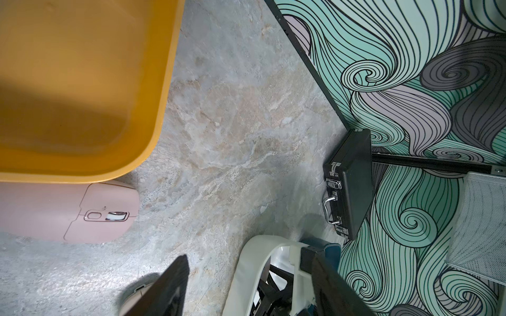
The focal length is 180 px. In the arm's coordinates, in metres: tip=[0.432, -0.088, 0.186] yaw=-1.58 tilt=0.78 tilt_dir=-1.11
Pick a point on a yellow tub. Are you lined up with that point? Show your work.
Yellow tub: at (88, 54)
Where the gripper would land, going straight down: (158, 188)
Gap right in the image ≈ -0.052 m
Gap up in the image ≈ 0.133 m
Image right, in the arm's axes = (cos(yaw), sin(yaw)) = (cos(-1.58), sin(-1.58)) = (-0.009, -1.000)
Image up, in the arm's axes = (-sin(yaw), cos(yaw)) = (1.000, -0.009)
Move = gap right × image right + gap up × image up = -0.052 × (-0.009, -1.000) + 0.133 × (1.000, -0.009) = (0.133, 0.051) m
New position = tip + move = (0.432, -0.088) + (0.133, 0.051) = (0.565, -0.037) m
Length of the move = √(0.133² + 0.051²) = 0.142 m
Lined up (within 0.02 m)? 0.142 ≥ 0.02, so no
